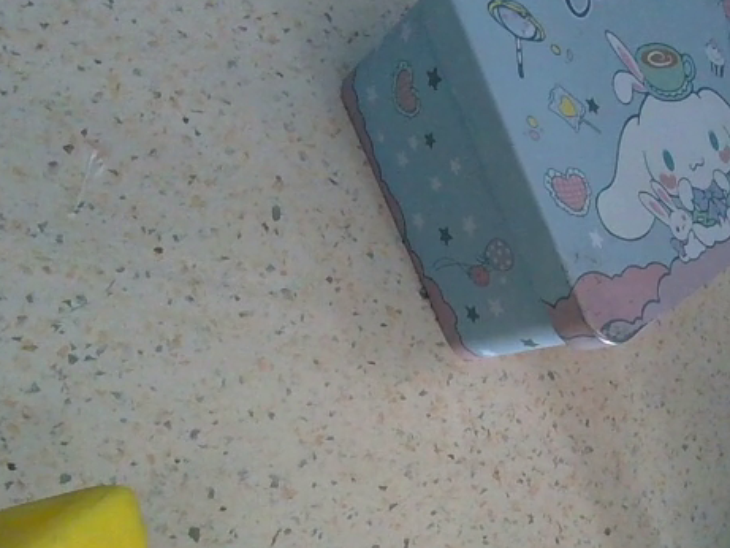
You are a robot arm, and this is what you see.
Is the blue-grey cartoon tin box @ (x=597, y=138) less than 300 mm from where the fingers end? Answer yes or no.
yes
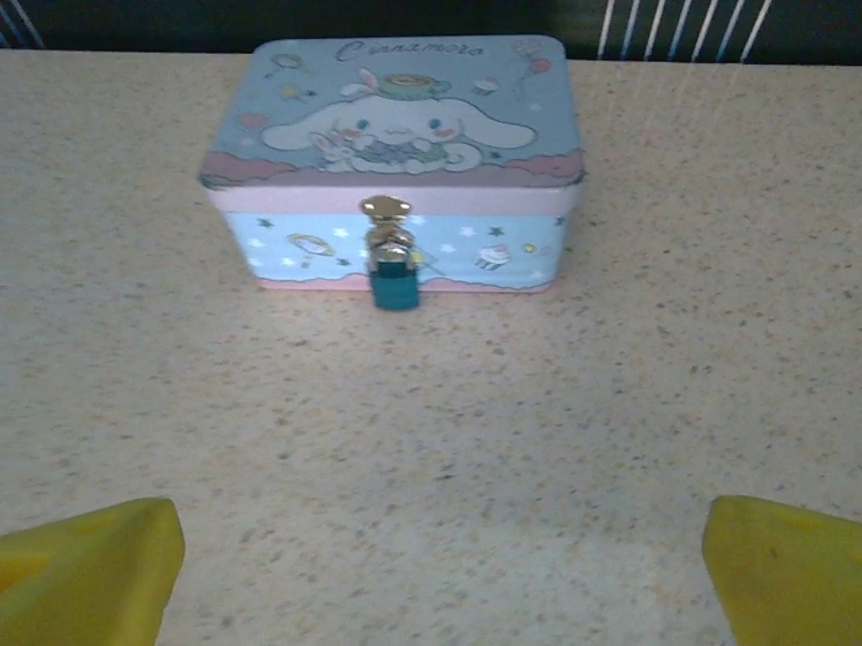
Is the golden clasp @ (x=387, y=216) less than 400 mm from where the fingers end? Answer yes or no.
yes
